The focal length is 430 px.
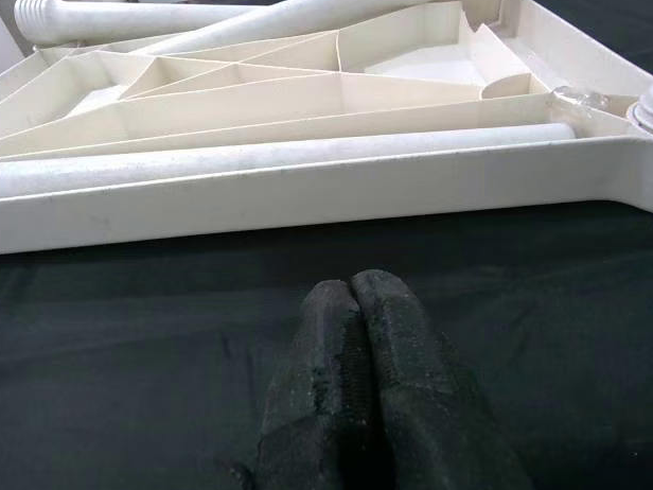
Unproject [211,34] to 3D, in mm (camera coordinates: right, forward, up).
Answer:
(-73, 272, 133)

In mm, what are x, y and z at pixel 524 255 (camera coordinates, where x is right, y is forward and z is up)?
(69, 150, -4)

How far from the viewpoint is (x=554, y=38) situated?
0.239 metres

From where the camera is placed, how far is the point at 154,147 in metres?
0.143

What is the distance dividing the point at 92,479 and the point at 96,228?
0.294ft

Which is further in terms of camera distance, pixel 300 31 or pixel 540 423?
pixel 300 31

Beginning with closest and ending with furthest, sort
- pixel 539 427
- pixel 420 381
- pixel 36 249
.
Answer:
pixel 420 381, pixel 539 427, pixel 36 249

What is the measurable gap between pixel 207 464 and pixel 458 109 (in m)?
0.150

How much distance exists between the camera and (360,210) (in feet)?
0.481

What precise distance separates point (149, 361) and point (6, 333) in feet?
0.204

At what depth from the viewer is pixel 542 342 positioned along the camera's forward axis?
0.392ft

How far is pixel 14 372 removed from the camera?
5.67 inches

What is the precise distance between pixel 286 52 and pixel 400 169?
135 mm

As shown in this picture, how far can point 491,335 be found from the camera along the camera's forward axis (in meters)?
0.113

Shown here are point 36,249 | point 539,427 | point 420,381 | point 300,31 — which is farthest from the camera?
point 300,31

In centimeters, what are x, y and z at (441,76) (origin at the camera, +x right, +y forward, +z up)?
(6.7, 25.3, 9.9)

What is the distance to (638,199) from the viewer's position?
153mm

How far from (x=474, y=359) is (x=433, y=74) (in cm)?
19.8

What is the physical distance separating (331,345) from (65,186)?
0.487ft

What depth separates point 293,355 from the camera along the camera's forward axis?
0.218 feet

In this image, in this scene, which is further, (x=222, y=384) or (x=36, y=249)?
(x=36, y=249)

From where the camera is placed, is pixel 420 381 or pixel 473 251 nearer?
pixel 420 381

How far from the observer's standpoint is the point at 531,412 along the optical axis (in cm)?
9.9
